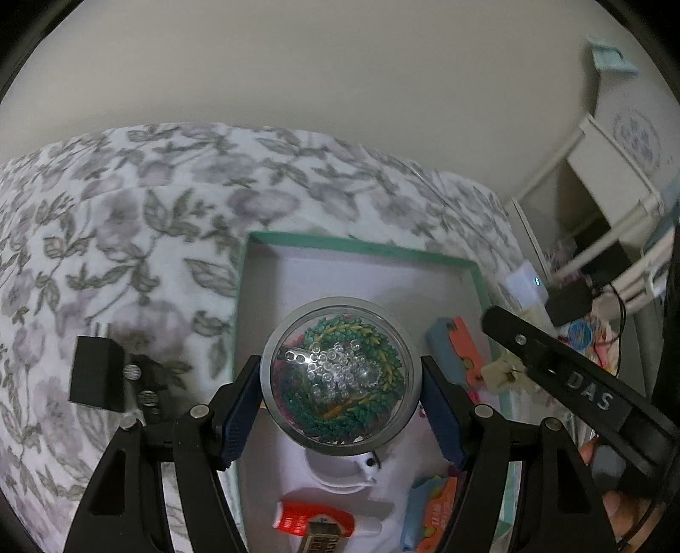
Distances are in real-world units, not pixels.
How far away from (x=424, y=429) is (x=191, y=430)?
0.182m

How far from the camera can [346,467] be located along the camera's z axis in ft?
0.512

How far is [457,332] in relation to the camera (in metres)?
0.207

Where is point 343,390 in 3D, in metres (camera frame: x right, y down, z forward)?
(0.002, 0.039, 0.098)

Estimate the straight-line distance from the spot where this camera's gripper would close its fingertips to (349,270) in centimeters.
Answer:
11.2

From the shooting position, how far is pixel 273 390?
9.4 cm

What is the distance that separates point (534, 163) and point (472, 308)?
14.90 inches

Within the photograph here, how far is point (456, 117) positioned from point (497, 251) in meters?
0.215

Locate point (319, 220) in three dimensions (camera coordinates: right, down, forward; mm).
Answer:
(-18, -70, 249)

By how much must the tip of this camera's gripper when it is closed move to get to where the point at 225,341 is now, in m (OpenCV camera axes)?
(-0.082, 0.001, 0.045)

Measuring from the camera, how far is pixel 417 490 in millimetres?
147

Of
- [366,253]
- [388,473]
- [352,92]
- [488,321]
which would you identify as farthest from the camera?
[352,92]

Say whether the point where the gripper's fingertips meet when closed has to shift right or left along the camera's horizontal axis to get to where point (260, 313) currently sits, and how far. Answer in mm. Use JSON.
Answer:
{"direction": "left", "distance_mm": 58}

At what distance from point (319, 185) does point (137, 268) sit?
0.671 feet

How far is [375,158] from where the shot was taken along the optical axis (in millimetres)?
330

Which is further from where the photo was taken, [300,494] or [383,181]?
[383,181]

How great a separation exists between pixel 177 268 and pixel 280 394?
0.155m

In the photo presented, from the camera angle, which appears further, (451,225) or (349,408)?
(451,225)

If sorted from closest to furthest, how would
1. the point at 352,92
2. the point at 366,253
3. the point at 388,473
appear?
the point at 388,473 → the point at 366,253 → the point at 352,92

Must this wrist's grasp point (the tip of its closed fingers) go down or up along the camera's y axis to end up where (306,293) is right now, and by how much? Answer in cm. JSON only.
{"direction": "up", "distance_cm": 3.3}

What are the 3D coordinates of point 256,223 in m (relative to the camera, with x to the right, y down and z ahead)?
(-0.075, -0.062, 0.226)

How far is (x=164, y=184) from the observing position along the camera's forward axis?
0.708 ft

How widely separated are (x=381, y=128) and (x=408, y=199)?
0.418 ft

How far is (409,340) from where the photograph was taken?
0.108 meters

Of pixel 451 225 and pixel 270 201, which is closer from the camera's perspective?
pixel 270 201

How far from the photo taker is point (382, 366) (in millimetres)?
102

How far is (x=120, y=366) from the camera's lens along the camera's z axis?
134 millimetres
